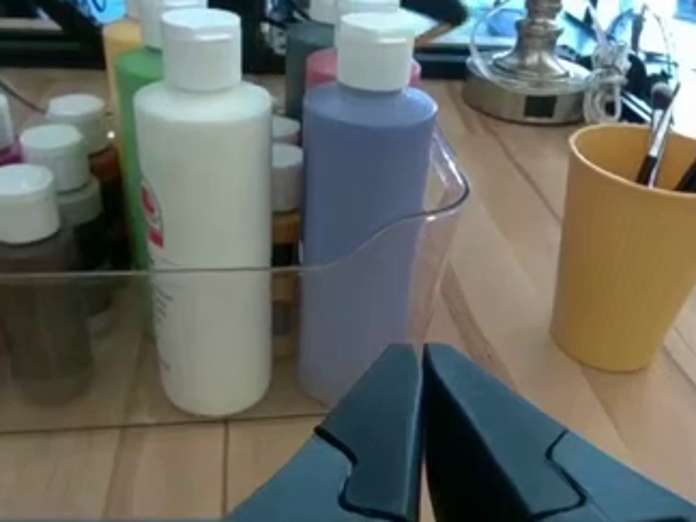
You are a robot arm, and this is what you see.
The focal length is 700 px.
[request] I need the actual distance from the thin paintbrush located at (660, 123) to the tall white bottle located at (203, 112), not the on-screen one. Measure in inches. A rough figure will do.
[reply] 9 in.
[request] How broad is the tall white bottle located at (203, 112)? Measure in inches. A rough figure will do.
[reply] 2 in.
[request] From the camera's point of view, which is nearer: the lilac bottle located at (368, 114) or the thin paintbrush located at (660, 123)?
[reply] The lilac bottle.
